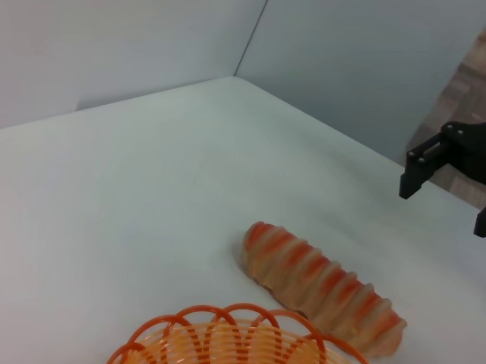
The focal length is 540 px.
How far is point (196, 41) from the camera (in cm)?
68.7
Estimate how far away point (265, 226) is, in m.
0.429
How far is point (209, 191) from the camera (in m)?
0.514
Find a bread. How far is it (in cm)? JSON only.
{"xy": [323, 286], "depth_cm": 38.4}
